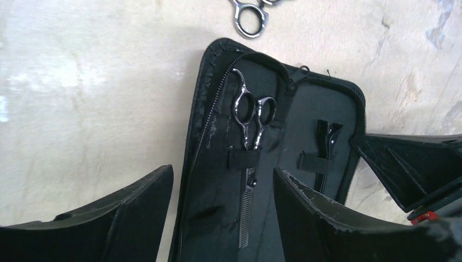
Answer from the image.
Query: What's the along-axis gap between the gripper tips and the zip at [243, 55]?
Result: 7.7 centimeters
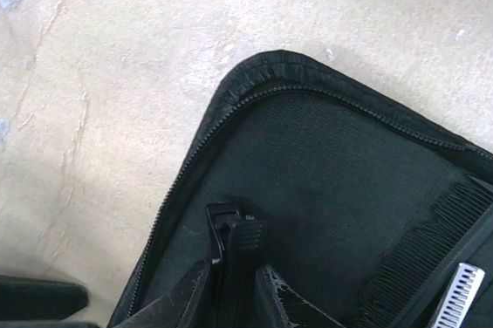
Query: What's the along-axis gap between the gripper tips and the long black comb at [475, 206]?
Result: 0.8 centimeters
